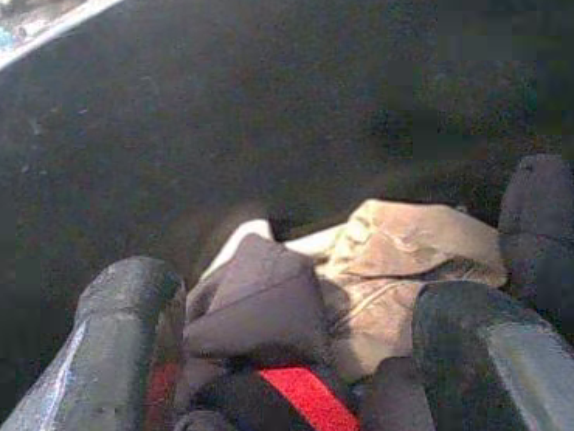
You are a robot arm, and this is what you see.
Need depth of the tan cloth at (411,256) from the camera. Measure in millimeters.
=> Approximately 262 mm
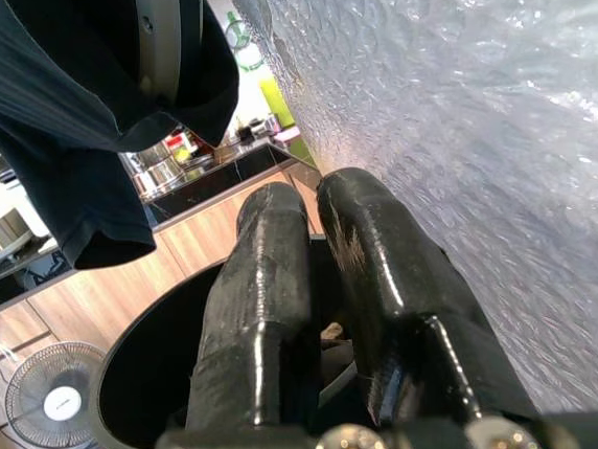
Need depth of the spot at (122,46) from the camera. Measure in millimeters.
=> Approximately 345 mm
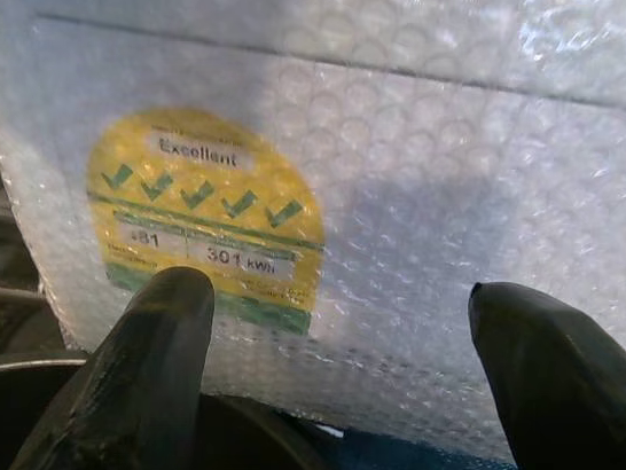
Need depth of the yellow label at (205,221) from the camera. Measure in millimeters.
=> Approximately 161 mm
